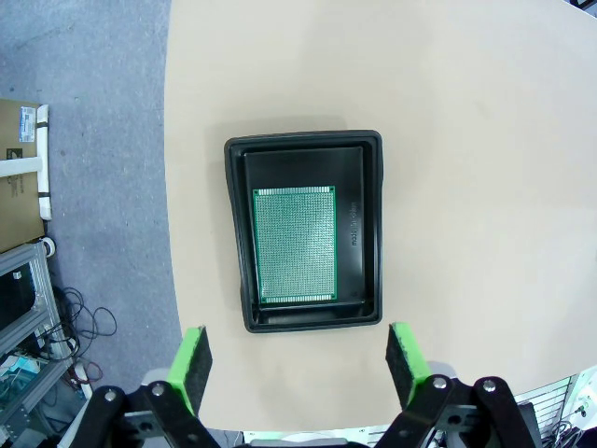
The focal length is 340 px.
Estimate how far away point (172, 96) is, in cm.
29.6
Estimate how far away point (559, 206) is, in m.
0.34
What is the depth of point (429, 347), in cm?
37.2
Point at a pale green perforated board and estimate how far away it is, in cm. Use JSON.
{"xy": [295, 218], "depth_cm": 32.5}
